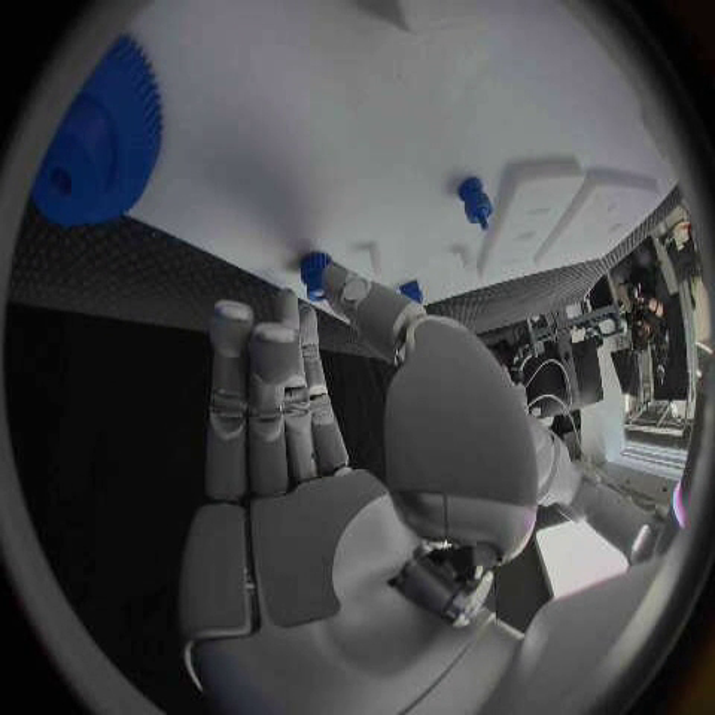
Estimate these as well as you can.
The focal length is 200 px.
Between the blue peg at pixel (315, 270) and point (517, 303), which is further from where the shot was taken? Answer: Point (517, 303).
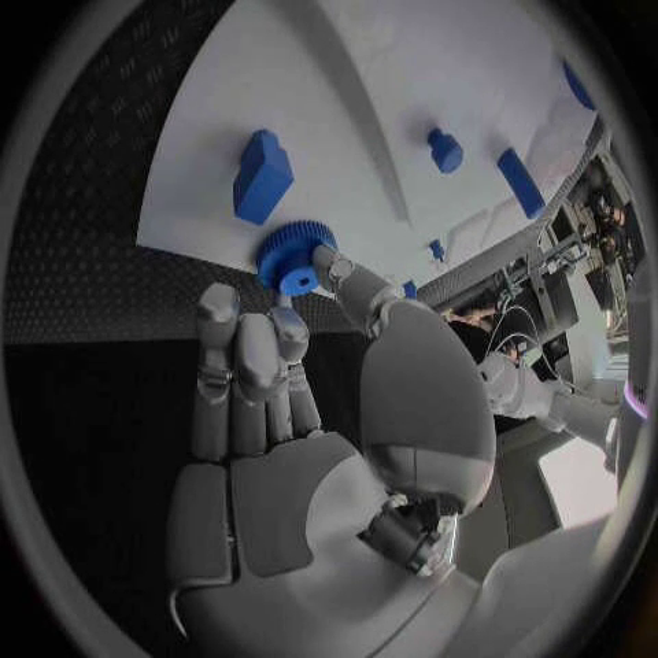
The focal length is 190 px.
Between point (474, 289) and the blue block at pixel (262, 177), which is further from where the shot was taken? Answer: Point (474, 289).
